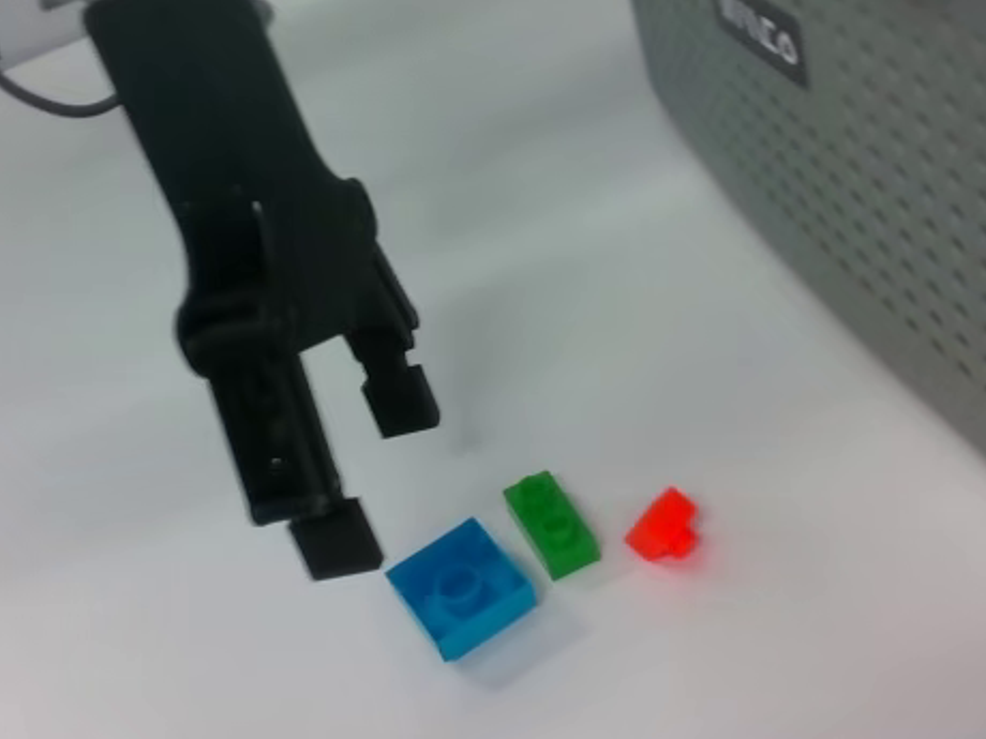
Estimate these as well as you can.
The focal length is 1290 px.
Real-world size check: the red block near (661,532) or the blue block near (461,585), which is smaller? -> The red block.
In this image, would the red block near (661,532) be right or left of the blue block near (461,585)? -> Right.
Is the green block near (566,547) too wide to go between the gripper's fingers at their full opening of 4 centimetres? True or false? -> False.
